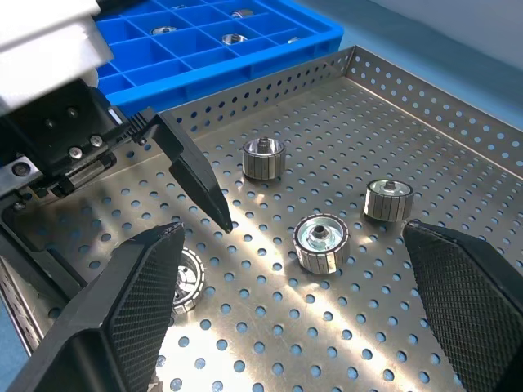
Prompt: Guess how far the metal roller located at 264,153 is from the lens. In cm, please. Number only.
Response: 28.2

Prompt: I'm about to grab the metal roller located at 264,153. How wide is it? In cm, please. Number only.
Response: 3.6

